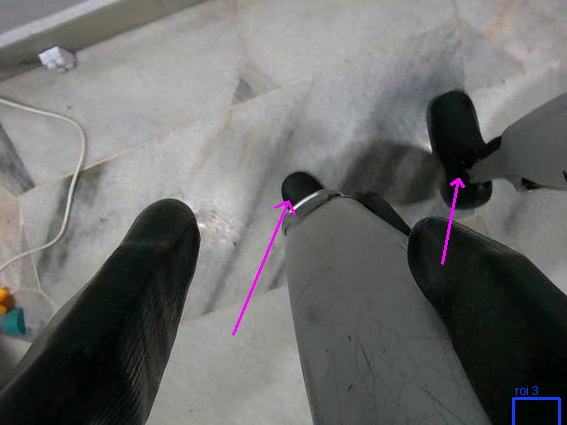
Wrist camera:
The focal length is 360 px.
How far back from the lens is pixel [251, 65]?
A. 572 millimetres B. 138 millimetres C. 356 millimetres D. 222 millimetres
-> A
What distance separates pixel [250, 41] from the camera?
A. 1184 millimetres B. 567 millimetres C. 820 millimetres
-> B
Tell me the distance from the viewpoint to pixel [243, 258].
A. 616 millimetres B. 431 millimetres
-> A
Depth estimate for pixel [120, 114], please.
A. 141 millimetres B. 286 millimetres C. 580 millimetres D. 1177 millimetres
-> C
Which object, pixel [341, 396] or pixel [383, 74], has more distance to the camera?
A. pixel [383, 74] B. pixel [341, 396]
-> A
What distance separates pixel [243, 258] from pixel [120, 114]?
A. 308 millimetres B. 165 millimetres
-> A
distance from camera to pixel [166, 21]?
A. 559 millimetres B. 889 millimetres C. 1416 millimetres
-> A
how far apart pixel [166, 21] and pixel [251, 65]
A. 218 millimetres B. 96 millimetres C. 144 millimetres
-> C
